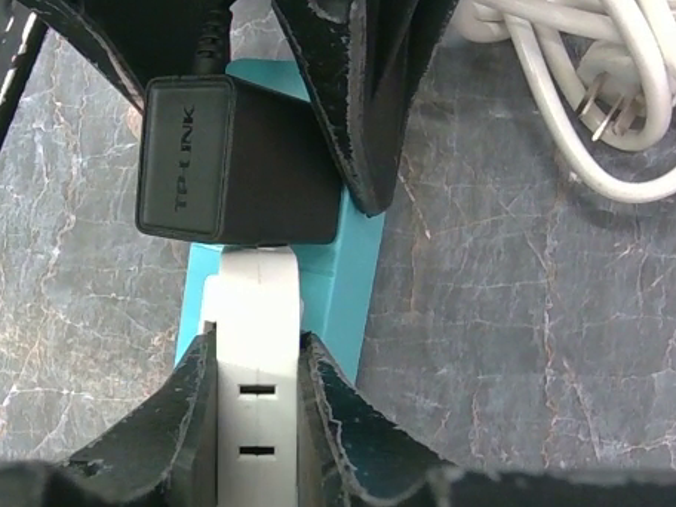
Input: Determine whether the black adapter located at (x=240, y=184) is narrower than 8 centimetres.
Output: Yep.
